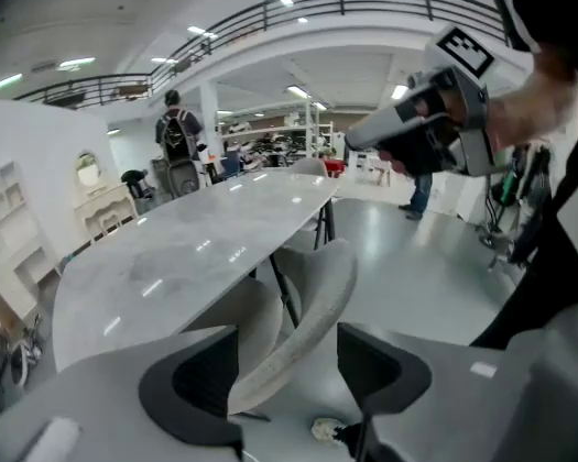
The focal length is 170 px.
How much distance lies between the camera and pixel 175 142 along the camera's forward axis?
1.426m

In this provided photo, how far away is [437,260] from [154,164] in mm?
7258

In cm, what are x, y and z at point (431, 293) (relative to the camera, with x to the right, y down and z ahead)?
(113.2, 47.3, 101.6)

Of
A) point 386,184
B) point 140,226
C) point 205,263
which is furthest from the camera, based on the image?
point 386,184

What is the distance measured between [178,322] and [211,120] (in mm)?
3982

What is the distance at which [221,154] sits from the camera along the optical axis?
3.328 m

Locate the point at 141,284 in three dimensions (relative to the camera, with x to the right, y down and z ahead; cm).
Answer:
(-28.6, 9.8, 24.4)

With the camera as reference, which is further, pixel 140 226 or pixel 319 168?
pixel 319 168

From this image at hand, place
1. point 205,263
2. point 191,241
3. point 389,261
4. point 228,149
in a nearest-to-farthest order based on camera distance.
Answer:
point 205,263
point 191,241
point 389,261
point 228,149

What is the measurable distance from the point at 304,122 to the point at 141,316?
3151 mm

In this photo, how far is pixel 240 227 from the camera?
0.428 metres

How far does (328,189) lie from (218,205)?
455mm

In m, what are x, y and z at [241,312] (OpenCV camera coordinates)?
(-0.154, 0.264, 0.483)

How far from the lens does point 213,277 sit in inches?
10.45

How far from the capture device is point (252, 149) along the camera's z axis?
305.8cm

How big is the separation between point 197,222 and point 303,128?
8.709ft

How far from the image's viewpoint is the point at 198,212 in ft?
1.774

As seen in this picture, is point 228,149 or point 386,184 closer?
point 228,149

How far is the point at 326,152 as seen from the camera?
343.3 cm

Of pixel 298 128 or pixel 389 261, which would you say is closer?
pixel 389 261

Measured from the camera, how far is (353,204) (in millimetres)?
2506

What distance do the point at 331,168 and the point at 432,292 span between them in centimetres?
281.1

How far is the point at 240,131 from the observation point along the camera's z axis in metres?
3.105
